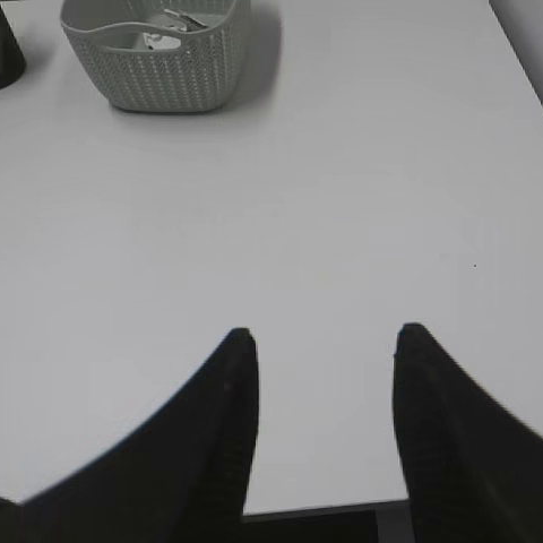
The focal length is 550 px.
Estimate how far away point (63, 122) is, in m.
0.517
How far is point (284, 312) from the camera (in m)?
0.393
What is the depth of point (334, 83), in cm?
56.1
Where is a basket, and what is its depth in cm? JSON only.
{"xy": [188, 76], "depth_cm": 48.4}
